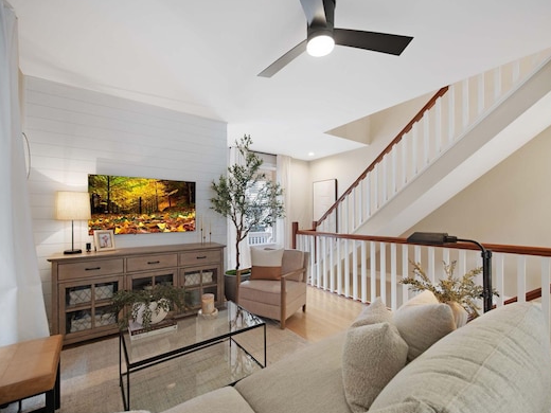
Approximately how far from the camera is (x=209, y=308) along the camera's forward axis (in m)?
2.03

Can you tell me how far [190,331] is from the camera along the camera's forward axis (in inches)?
69.7

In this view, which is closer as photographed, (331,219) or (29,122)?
(29,122)

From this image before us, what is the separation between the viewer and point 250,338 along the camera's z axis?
240cm

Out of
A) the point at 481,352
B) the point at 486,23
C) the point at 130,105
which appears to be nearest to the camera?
the point at 481,352

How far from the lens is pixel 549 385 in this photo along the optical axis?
89 centimetres

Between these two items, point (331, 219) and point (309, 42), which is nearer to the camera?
point (309, 42)

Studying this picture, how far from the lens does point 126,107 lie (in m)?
2.97

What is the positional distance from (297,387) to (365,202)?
3.35 metres

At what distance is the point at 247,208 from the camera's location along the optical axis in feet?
11.9

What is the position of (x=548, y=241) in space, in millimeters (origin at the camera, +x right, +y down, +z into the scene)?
(3528, 469, 3298)

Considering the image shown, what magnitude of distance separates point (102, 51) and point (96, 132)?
37.3 inches

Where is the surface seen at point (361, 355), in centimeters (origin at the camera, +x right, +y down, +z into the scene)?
(33, 58, 96)

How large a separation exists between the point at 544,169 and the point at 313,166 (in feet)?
12.2

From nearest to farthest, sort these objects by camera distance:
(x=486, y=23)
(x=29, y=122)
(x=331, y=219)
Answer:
(x=486, y=23) → (x=29, y=122) → (x=331, y=219)

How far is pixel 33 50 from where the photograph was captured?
6.97 ft

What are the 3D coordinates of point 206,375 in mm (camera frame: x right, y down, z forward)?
(-502, 1218, 1738)

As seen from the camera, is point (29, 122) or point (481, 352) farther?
point (29, 122)

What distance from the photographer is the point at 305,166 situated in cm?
597

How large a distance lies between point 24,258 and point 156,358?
1.15 meters

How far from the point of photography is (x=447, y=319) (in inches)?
39.2

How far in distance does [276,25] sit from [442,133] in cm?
306

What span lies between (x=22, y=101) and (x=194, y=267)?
2300 millimetres
